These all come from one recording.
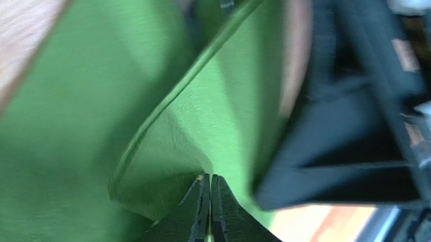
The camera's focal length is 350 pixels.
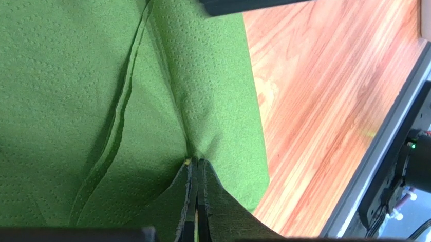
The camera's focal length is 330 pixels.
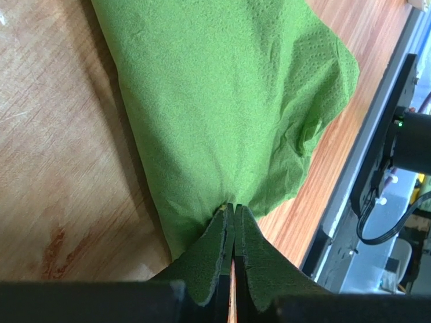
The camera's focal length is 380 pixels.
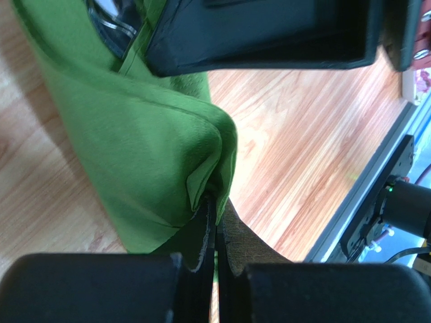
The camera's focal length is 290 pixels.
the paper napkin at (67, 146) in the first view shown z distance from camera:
0.123 meters
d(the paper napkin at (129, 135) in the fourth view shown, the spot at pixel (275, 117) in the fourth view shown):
0.122 meters
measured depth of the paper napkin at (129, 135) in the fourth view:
0.103 meters
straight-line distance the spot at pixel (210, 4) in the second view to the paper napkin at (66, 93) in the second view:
0.060 meters
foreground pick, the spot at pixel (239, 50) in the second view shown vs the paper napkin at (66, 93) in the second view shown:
the paper napkin at (66, 93) in the second view shown
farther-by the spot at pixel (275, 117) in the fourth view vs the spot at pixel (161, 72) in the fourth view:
0.085 meters
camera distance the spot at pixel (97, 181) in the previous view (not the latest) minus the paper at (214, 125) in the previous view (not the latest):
-0.022 meters
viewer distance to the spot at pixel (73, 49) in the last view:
0.101 meters
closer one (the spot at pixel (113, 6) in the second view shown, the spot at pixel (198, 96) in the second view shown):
the spot at pixel (113, 6) in the second view shown
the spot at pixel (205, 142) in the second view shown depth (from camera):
0.149 meters
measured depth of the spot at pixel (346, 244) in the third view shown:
0.378 meters
